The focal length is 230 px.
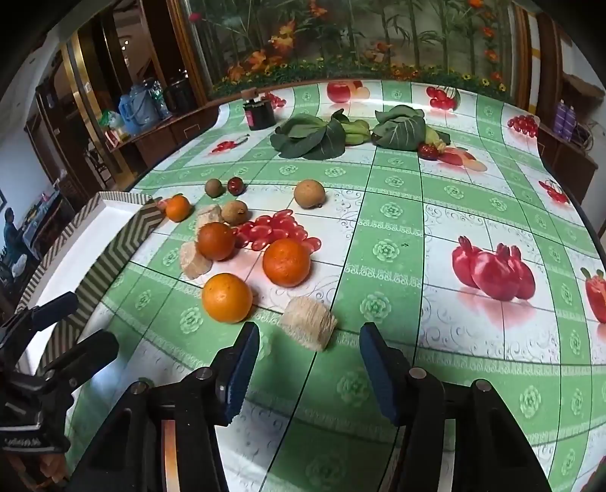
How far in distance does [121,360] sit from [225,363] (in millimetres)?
145

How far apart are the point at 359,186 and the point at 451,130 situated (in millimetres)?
288

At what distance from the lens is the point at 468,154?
0.846 ft

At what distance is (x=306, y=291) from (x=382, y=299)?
52mm

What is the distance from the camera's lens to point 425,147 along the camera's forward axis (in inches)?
9.56

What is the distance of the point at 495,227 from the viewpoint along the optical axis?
16.8 centimetres

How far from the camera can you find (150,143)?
3.781 feet

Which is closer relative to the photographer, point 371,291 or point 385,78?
point 371,291

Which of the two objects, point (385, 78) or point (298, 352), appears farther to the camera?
point (385, 78)

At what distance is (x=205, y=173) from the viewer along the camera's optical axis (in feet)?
1.026

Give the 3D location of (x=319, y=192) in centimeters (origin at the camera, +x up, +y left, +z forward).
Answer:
(6.8, -1.3, 20.0)

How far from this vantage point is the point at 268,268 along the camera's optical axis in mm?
152

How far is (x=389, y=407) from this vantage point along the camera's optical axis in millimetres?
67

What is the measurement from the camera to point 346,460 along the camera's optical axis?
0.299 ft

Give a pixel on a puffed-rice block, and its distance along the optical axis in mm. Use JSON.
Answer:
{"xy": [309, 322], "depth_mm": 121}

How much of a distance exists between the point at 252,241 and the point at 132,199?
220mm

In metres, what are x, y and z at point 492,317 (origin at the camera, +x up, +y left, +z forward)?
(-0.034, -0.132, 0.123)

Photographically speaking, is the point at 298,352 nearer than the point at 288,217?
Yes
